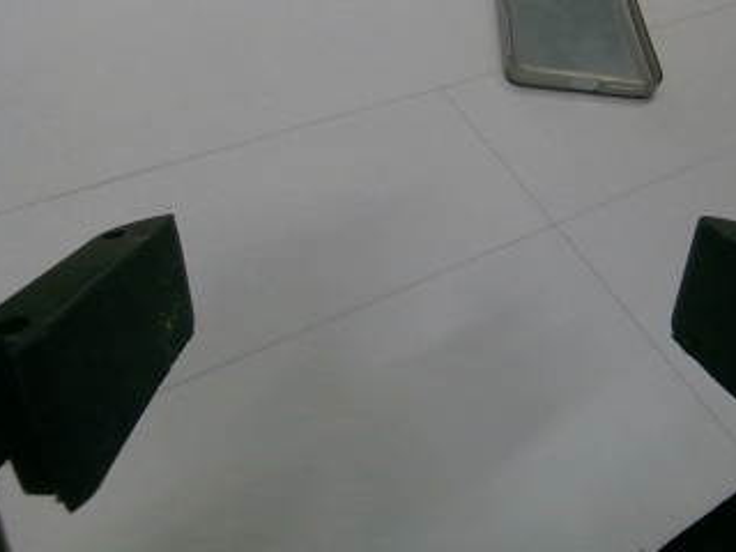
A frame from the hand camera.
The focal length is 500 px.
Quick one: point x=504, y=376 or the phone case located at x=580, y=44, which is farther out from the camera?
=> That's the phone case located at x=580, y=44.
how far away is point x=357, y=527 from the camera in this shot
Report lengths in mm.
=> 139 mm from the camera.
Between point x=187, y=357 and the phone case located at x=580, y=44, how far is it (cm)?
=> approx 25.0 cm
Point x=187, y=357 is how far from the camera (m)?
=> 0.165 m.
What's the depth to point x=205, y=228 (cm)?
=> Depth: 19.2 cm.
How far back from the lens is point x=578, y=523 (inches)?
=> 5.6 in.
